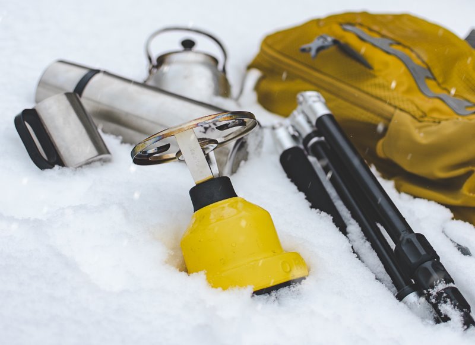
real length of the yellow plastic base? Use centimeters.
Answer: Roughly 11.2 centimetres.
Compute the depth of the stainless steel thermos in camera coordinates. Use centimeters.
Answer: It's 71.9 centimetres away.
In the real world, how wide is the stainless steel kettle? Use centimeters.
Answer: It's about 12.7 centimetres across.
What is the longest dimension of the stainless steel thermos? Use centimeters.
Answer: It's about 27.0 centimetres long.
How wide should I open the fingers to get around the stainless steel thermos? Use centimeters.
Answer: 7.1 centimetres, roughly.
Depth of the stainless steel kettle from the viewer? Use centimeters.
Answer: About 82.9 centimetres.
